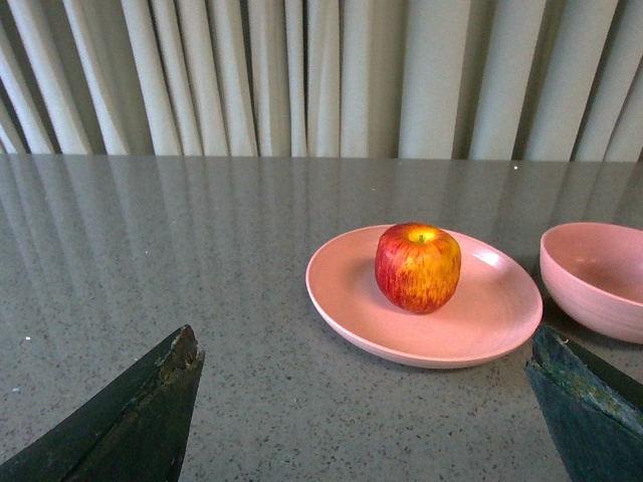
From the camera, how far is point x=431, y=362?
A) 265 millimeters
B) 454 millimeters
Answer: A) 265 millimeters
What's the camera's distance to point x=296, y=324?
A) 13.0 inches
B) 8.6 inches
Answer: A) 13.0 inches
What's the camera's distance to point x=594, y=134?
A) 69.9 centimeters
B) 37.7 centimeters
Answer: A) 69.9 centimeters
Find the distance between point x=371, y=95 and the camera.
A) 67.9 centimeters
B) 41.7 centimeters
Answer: A) 67.9 centimeters
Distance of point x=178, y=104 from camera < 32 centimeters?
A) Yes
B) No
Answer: B) No
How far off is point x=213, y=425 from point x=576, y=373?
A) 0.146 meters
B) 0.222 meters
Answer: B) 0.222 meters
